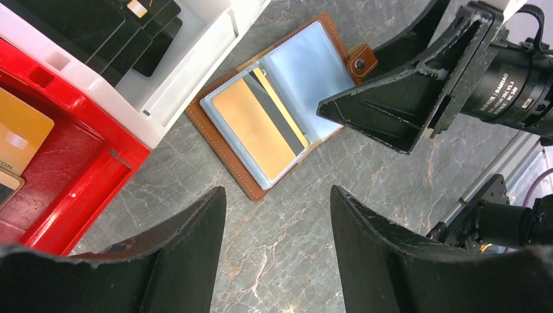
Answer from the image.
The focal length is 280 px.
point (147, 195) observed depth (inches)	8
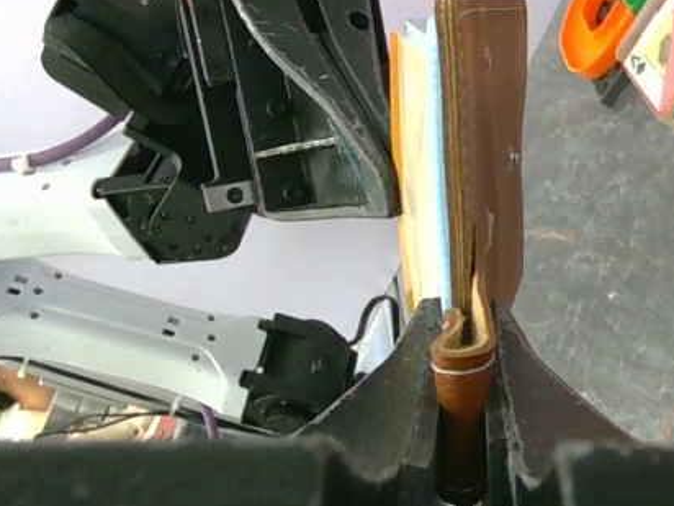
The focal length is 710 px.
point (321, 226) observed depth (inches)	34
